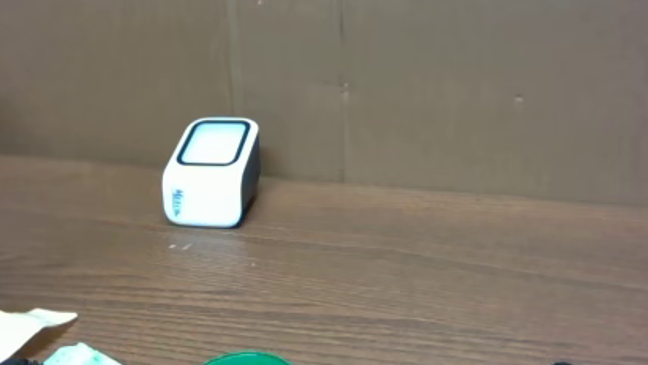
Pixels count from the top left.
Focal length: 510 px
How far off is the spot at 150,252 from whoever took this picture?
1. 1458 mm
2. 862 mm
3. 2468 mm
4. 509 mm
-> 4
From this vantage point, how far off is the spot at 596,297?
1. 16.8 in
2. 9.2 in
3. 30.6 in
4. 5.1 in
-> 1
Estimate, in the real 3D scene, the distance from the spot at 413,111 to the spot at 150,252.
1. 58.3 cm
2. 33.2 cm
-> 2
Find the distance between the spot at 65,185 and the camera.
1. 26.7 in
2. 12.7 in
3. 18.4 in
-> 1
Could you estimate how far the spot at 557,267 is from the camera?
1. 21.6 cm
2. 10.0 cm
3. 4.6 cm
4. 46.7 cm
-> 4
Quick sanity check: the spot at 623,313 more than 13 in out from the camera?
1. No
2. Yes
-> 2
